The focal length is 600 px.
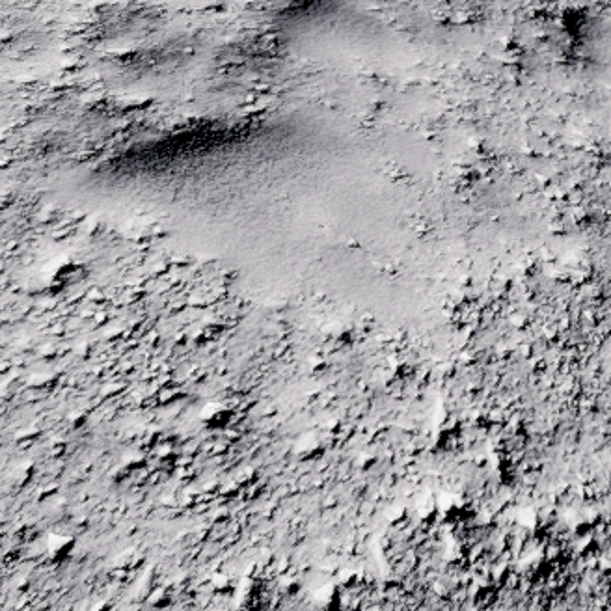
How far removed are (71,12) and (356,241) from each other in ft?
7.14

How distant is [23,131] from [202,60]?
112 cm

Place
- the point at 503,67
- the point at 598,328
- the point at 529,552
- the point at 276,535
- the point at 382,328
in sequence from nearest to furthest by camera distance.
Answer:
the point at 276,535 → the point at 529,552 → the point at 382,328 → the point at 598,328 → the point at 503,67

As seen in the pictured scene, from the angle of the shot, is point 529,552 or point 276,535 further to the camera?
point 529,552

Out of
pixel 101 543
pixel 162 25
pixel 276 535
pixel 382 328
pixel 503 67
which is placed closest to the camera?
pixel 101 543

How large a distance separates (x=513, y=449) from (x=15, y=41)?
123 inches

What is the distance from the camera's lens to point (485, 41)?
13.7 feet

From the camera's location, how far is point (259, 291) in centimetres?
249

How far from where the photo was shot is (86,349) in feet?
7.09

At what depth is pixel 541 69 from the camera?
4.12 metres

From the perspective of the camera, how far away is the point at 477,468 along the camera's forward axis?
2300 millimetres

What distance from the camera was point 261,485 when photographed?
205 cm

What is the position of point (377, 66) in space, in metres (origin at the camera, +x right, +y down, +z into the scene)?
(0.44, -1.51, 3.66)

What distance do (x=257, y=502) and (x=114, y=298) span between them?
36.9 inches

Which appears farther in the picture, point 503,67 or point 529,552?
point 503,67

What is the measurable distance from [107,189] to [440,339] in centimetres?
161

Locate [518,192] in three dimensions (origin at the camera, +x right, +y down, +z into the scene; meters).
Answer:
(1.15, -0.63, 3.28)

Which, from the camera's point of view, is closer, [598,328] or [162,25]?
[598,328]

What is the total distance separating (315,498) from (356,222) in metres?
1.32

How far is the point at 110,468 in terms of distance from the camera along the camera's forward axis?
1.96 meters

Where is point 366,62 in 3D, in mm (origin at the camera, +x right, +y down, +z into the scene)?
(369, -1537, 3655)

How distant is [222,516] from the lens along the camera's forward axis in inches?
77.4

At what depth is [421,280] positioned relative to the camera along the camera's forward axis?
9.03 ft
